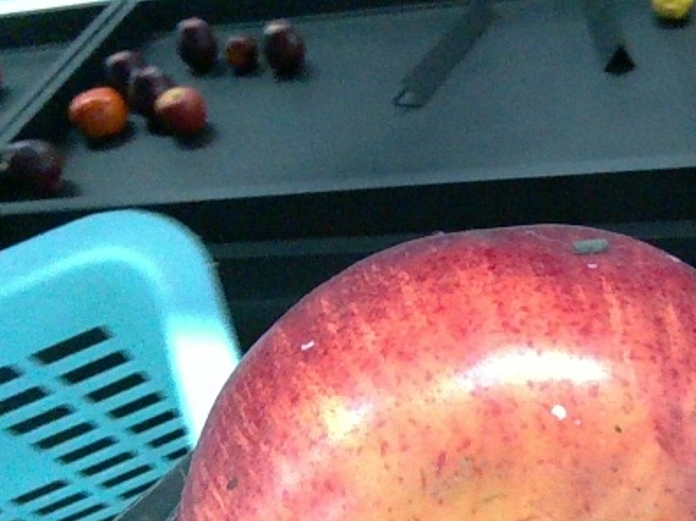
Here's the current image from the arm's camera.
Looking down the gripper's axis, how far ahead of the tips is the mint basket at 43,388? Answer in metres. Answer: 0.124 metres
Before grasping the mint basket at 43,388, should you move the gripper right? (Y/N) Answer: N
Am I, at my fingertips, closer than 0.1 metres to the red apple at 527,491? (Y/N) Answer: Y
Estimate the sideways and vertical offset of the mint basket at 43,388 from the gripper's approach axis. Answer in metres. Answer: left 0.152 metres, down 0.080 metres
